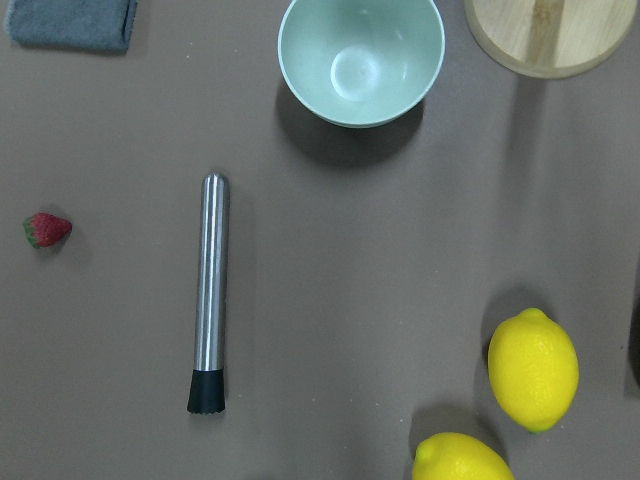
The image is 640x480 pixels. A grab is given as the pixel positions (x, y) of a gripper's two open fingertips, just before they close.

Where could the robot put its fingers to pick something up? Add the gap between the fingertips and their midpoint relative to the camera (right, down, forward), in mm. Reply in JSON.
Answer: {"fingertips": [[48, 261], [59, 204]], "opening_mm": 54, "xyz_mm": [-249, -6, 431]}

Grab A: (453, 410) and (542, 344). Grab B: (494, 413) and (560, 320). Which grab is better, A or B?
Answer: B

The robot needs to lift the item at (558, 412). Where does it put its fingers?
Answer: [[499, 417], [558, 319]]

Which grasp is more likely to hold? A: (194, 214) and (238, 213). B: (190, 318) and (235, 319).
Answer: B

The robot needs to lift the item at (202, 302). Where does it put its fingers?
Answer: [[189, 290], [238, 290]]

